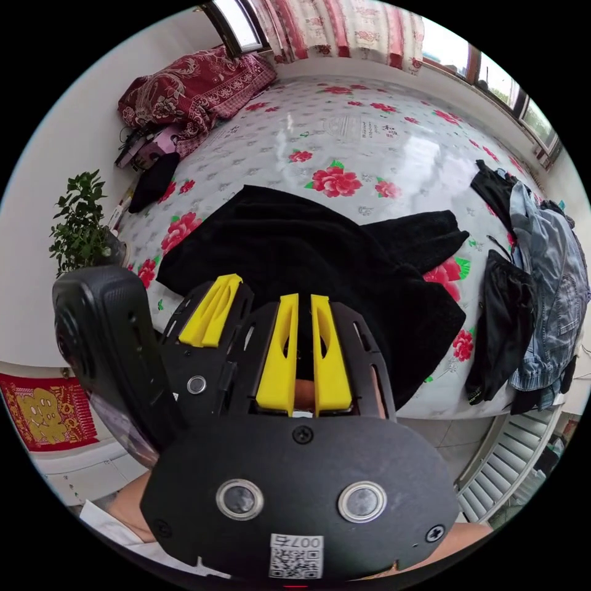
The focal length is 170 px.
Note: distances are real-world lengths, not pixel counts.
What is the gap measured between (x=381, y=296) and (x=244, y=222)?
427 millimetres

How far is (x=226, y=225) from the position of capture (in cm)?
49.6

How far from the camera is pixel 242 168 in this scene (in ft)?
1.902

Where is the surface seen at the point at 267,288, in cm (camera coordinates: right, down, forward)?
(-7.3, -3.2, 41.8)

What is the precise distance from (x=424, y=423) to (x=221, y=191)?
1.043 m

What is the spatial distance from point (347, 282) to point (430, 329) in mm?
214

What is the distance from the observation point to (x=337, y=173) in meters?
0.500

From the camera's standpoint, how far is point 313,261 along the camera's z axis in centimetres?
39.5

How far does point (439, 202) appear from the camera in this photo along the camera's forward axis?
420mm

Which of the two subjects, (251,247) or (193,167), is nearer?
(251,247)

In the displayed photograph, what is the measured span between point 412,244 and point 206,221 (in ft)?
2.239

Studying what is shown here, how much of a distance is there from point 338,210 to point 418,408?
603 millimetres

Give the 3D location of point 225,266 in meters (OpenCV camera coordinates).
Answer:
(-0.208, -0.100, 0.468)

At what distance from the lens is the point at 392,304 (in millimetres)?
362

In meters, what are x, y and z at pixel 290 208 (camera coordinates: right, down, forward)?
(-0.020, -0.275, 0.468)

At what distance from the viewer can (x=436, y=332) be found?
11.00 inches

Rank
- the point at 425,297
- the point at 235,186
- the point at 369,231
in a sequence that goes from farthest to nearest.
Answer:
the point at 235,186 → the point at 369,231 → the point at 425,297

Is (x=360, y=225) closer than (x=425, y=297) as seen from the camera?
No

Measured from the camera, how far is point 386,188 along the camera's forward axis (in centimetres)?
46.1

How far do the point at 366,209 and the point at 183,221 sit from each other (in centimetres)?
69.3

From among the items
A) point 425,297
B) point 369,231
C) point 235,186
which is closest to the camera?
point 425,297

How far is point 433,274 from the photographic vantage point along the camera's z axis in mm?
391

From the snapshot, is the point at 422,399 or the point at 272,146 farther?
the point at 272,146
